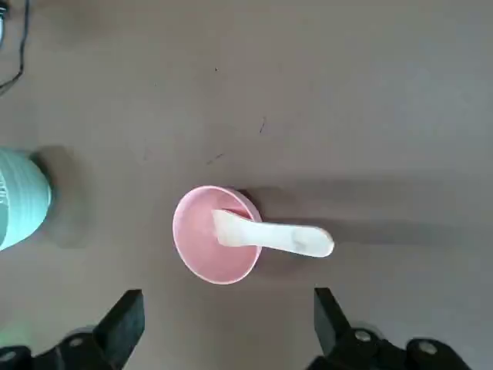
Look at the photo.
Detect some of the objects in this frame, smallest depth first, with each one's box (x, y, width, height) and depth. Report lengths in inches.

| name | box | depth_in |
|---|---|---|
| white spatula | [212, 210, 122, 47] | 14.5 |
| pink bowl | [173, 186, 89, 98] | 15.5 |
| light blue cup | [0, 148, 52, 103] | 19.7 |

